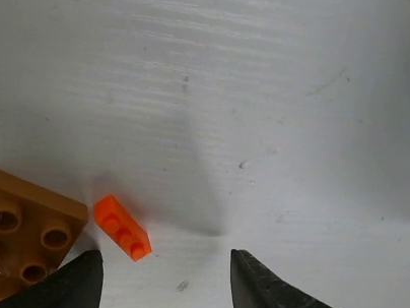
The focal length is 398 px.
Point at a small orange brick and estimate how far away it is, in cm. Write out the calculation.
Pixel: (123, 226)
Edge pixels: (97, 201), (146, 255)
Size in pixels = sqrt((146 - 97)^2 + (255 - 201)^2) = 73 px
Physical size ≈ 2.5 cm
Depth = focal length * physical size / size in pixels = 398 * 2.5 / 73 = 13.6 cm
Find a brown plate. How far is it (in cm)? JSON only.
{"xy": [4, 244], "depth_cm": 12.6}
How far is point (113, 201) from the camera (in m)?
0.134
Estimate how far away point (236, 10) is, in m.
0.110
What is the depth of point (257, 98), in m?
0.127
